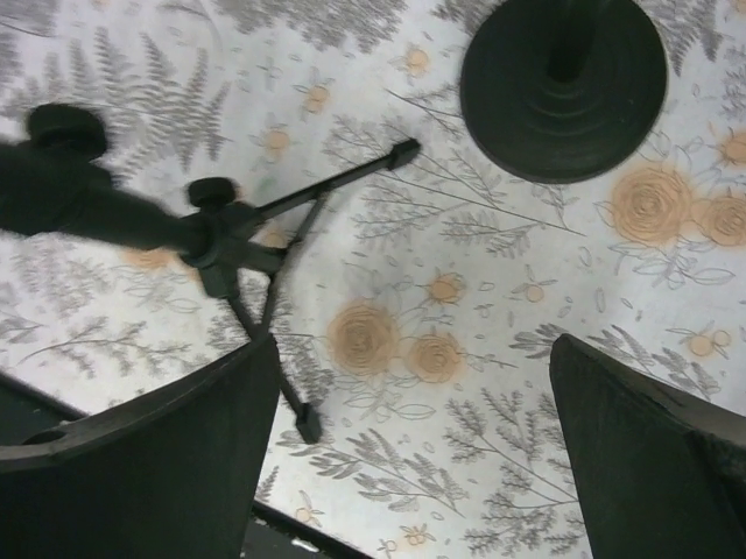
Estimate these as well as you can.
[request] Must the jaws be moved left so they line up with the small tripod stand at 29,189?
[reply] Yes
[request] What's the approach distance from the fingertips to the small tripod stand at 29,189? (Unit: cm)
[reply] ~1.1 centimeters
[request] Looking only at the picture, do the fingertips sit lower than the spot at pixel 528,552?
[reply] No
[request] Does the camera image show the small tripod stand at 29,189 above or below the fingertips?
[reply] Above
